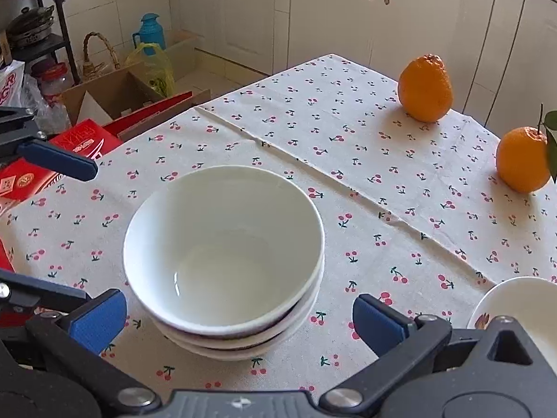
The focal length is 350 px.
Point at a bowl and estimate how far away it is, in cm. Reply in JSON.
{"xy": [225, 248], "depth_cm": 23.5}
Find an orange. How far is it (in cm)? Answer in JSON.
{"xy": [424, 90], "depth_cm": 40.1}
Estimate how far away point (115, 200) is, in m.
0.337
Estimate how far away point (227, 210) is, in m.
0.231
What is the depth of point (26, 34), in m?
1.135
